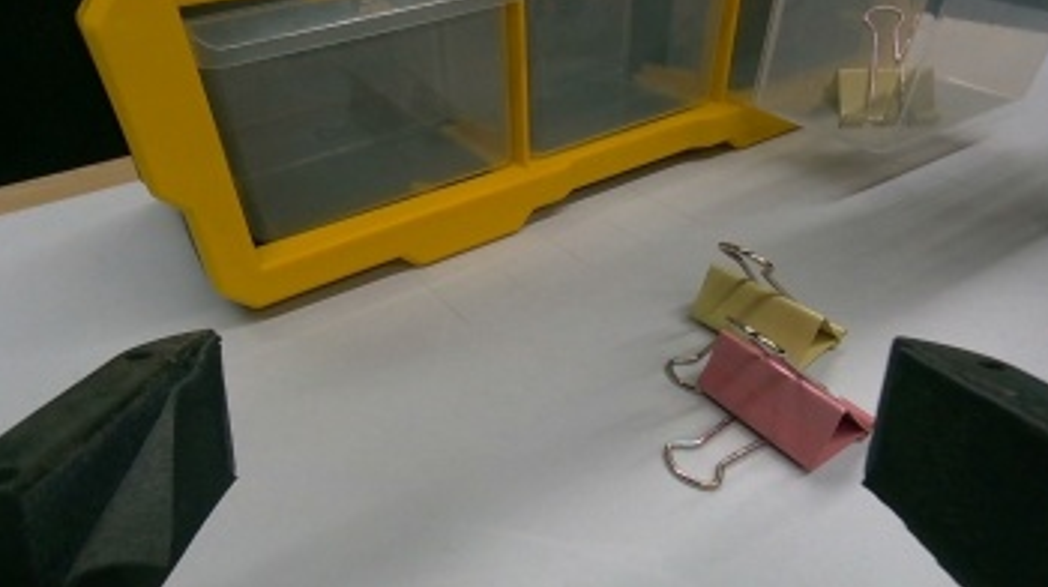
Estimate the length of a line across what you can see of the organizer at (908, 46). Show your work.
Actual span ~ 13.3 cm
Opposite edges: (765, 56), (1043, 56)
Span in pixels = 1043 - 765 = 278 px
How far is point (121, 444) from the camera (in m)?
0.068
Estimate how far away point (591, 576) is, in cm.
15.8
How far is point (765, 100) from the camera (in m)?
0.306
